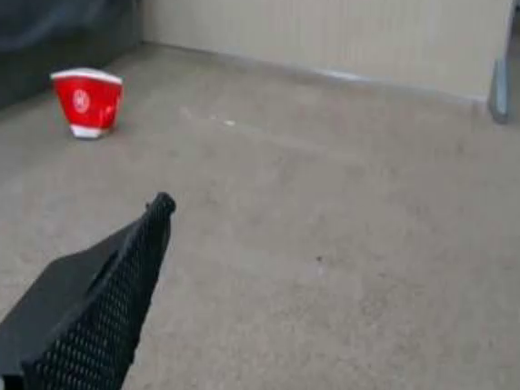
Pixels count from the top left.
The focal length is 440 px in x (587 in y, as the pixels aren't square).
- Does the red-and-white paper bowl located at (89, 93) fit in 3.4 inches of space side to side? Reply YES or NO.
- NO
